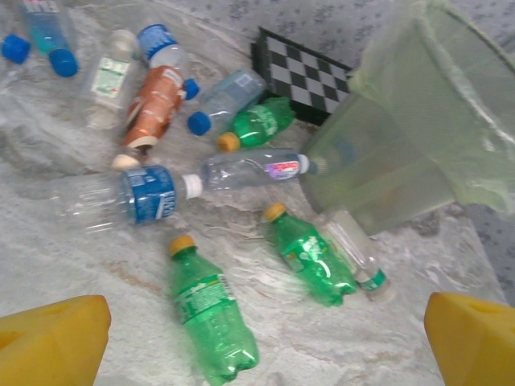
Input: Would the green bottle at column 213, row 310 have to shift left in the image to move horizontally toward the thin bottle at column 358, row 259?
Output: no
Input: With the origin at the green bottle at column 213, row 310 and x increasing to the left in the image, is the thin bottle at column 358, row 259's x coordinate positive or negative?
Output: negative
